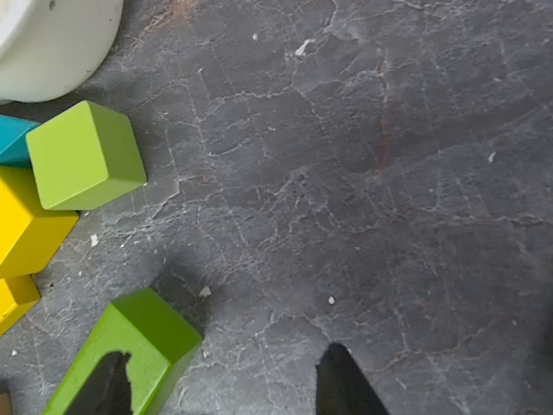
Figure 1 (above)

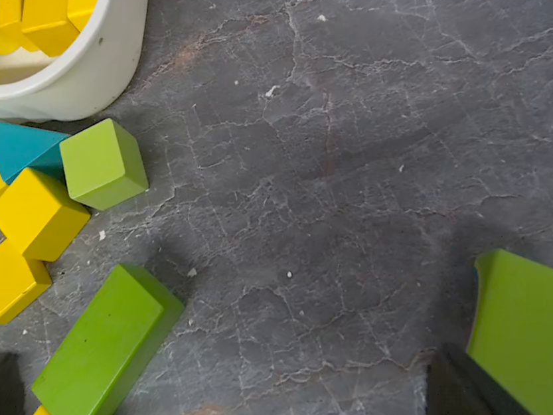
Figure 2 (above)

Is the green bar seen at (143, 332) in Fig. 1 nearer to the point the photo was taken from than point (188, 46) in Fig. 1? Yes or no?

yes

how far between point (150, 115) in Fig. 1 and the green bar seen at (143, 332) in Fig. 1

8.1 cm

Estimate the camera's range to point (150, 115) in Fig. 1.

18.1 cm from the camera.

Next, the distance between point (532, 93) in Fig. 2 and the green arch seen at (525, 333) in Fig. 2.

Approximately 10.4 cm.

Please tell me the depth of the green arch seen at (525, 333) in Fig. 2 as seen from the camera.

17.5 cm.

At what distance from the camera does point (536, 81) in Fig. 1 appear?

Its depth is about 15.5 cm.

